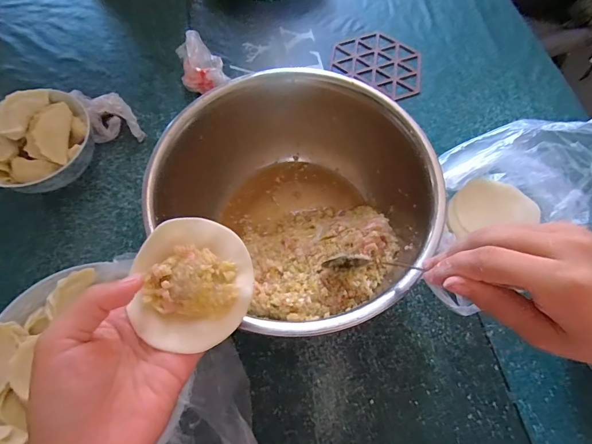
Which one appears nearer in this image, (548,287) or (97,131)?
(548,287)

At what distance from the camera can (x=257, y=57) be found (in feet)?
1.71

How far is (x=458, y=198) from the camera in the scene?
1.291 feet

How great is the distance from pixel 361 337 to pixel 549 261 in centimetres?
22.3

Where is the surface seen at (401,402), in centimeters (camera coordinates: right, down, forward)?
(9.9, 17.0, 34.5)

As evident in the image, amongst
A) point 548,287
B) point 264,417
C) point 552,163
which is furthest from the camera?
point 552,163

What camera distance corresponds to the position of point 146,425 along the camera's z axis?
7.73 inches

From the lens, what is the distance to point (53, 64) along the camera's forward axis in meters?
0.52

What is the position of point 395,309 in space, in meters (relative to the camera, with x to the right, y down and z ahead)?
(0.103, 0.091, 0.380)

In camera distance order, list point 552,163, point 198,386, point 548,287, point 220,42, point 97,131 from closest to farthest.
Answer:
point 548,287
point 198,386
point 552,163
point 97,131
point 220,42

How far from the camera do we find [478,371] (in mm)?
354

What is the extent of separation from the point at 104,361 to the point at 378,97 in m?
0.31

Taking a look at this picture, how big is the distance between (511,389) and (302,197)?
0.935 feet

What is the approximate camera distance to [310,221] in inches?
16.05

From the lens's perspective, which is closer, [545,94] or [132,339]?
[132,339]

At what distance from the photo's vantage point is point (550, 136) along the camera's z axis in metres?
0.39

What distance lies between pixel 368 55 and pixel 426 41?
9.3 centimetres

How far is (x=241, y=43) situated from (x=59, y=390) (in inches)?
19.33

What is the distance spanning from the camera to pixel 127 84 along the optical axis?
509 millimetres

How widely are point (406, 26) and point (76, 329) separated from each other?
0.57m

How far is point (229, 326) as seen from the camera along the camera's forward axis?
226mm

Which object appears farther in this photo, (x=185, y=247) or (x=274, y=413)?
(x=274, y=413)

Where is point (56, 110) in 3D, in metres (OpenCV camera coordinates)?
(-0.264, -0.123, 0.404)
